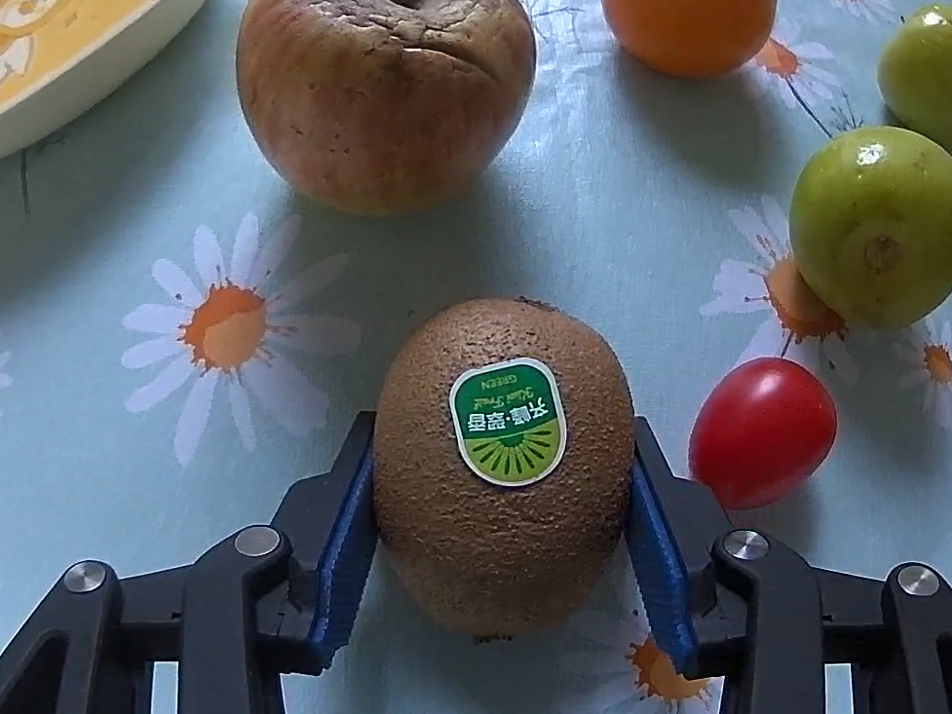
shallower of the kiwi at 505,469 and the apple at 884,206: the kiwi
the kiwi at 505,469 - width: 44 millimeters
